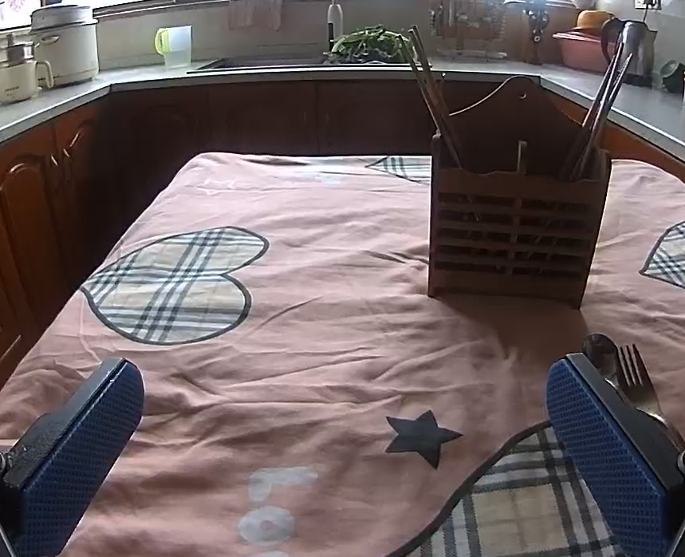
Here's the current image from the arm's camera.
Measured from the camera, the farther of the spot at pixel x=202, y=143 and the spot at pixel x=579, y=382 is the spot at pixel x=202, y=143.
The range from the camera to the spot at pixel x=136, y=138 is 1.53 meters.
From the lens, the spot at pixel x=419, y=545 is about 0.23 meters away.
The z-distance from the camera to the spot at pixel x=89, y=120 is 1.36 meters.
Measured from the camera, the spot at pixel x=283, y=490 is 0.26 meters away.
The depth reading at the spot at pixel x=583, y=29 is 1.60 meters.
